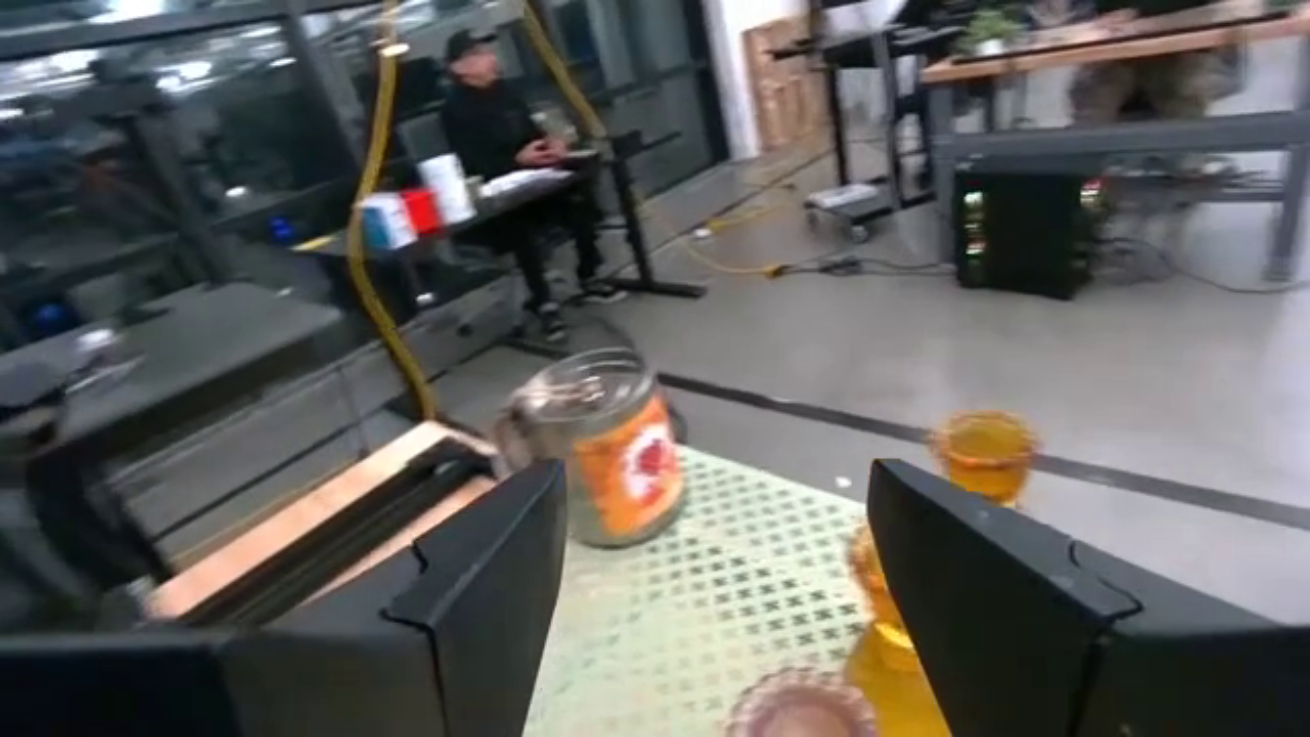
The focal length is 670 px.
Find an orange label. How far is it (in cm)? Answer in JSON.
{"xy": [625, 457], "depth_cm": 35.2}
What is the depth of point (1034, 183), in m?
2.331
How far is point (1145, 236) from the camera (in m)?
2.546
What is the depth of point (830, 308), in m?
2.809
